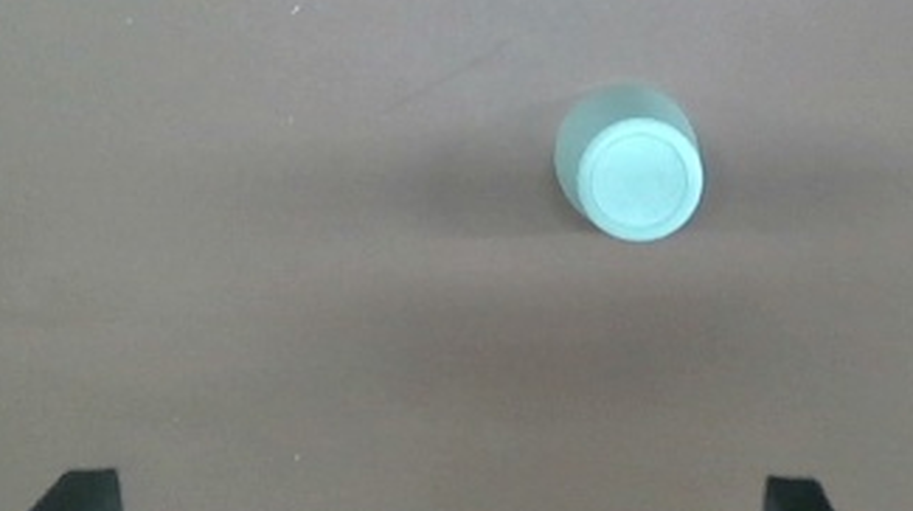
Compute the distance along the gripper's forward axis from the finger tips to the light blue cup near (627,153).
32.5 centimetres
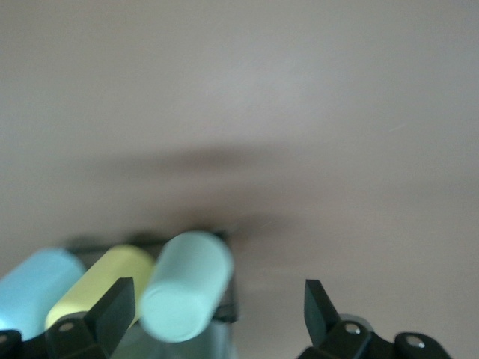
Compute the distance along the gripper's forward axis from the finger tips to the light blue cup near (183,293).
6.4 centimetres
